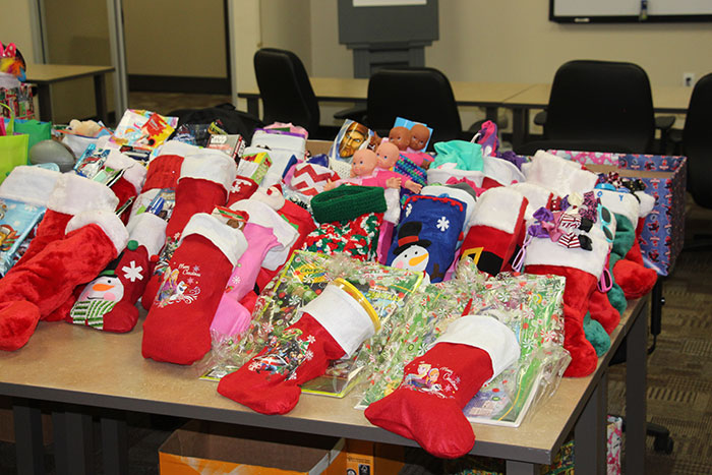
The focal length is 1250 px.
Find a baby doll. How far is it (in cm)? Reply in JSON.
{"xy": [364, 172], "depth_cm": 300.7}
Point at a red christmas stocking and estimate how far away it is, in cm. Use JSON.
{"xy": [192, 201], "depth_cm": 282.9}
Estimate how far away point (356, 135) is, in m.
3.18
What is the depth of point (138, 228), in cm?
284.4
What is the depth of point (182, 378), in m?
2.48
